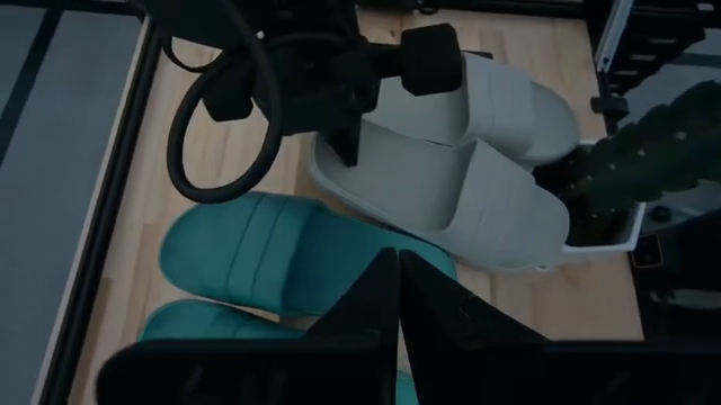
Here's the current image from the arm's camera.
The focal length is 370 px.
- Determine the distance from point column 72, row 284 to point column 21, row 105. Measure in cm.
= 157.7
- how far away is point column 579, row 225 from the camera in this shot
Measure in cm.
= 37.9
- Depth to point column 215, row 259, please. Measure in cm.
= 29.3
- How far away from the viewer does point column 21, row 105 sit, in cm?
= 150.9
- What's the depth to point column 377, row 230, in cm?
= 33.1
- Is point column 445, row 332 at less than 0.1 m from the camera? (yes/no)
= yes
